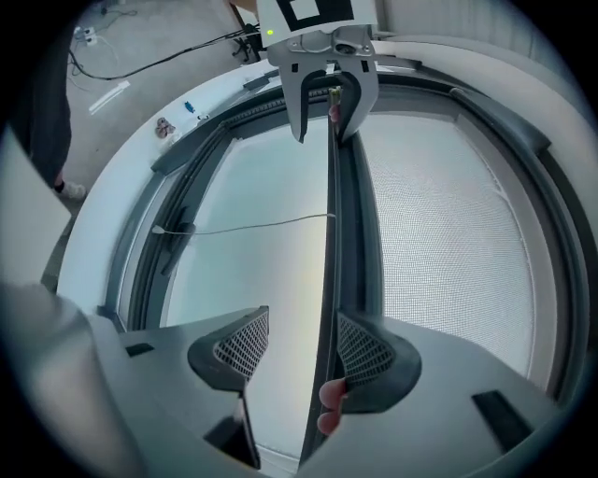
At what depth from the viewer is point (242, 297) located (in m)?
0.20

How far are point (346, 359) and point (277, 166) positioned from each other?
34.8 cm

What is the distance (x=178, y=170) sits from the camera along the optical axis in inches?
23.71

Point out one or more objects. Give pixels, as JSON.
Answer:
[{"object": "pull cord", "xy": [244, 227]}]

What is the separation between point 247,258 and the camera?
0.23 meters

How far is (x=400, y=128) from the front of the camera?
0.26m

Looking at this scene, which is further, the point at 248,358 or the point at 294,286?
the point at 294,286

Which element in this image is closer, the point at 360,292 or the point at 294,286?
the point at 360,292

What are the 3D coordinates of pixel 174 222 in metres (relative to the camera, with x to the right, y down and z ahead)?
(-0.293, -0.038, 0.259)

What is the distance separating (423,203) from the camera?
18.2 centimetres

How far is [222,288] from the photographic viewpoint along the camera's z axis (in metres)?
0.21

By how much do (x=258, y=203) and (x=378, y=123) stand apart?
375 millimetres

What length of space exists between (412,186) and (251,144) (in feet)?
1.50

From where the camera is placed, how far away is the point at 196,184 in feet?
1.02

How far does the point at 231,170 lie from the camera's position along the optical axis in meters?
0.36

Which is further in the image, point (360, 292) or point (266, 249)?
point (266, 249)

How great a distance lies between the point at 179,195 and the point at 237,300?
294mm

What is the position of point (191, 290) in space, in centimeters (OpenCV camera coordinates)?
(-22.0, 10.3, 23.0)
